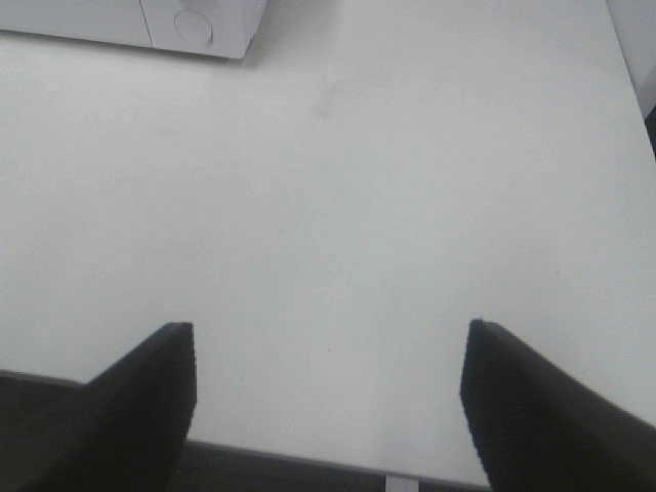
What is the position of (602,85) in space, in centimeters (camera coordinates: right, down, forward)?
(28.3, -14.5, 53.3)

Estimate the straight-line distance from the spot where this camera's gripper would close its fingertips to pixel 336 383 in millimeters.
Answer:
240

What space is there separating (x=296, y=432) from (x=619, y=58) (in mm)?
513

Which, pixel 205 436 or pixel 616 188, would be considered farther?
pixel 616 188

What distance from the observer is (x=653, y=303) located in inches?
15.47

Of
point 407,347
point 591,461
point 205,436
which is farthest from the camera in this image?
point 407,347

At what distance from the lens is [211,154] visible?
0.46 meters

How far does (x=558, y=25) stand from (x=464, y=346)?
0.42m

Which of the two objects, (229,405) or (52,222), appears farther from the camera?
(52,222)

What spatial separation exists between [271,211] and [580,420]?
1.186ft

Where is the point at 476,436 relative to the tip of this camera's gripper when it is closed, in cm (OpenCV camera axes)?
(3.2, 1.5, -0.8)

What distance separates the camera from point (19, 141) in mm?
459

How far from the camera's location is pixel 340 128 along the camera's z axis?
48.3 centimetres

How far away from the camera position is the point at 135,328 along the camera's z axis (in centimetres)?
36.6

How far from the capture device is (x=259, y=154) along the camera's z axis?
461 mm

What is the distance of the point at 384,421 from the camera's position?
335mm

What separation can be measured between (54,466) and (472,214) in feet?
1.32

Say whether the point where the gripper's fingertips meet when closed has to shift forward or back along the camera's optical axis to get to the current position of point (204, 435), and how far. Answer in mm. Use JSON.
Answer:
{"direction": "forward", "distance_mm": 207}

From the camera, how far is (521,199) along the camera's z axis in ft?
1.46

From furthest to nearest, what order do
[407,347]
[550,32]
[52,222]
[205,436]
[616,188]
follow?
[550,32], [616,188], [52,222], [407,347], [205,436]

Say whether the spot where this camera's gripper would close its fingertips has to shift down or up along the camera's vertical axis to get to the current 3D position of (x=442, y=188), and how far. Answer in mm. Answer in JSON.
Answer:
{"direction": "up", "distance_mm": 65}

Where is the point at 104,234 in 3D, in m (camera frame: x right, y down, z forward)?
(-0.177, 0.006, 0.408)

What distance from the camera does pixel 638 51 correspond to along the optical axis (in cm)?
54.0

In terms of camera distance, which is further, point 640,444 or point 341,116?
point 341,116

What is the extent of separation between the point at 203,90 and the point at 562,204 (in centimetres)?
34.8

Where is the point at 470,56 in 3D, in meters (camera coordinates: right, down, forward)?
(0.153, -0.181, 0.551)

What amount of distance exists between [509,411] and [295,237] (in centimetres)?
32.3
